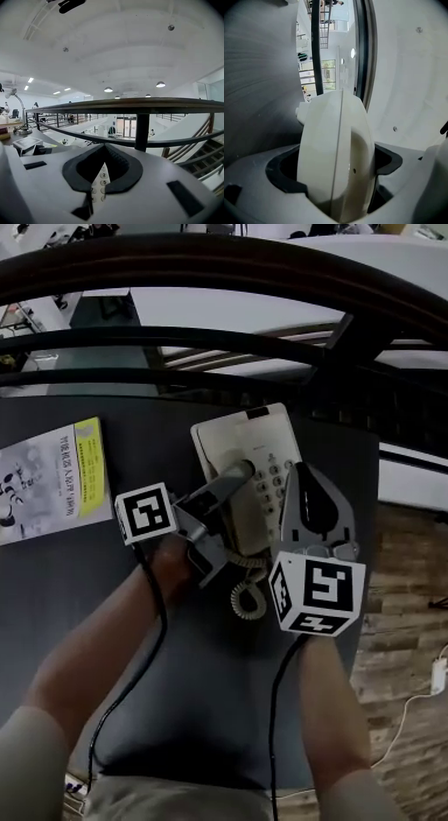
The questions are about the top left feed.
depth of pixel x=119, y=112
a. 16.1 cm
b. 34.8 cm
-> b
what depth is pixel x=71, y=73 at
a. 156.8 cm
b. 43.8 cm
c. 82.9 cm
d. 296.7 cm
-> d
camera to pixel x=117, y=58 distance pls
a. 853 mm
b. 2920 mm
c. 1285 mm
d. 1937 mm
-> b
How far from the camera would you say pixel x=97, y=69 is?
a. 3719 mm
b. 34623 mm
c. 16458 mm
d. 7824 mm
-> a
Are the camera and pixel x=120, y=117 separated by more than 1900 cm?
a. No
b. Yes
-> a
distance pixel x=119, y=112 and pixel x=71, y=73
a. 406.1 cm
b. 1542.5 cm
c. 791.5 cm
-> a
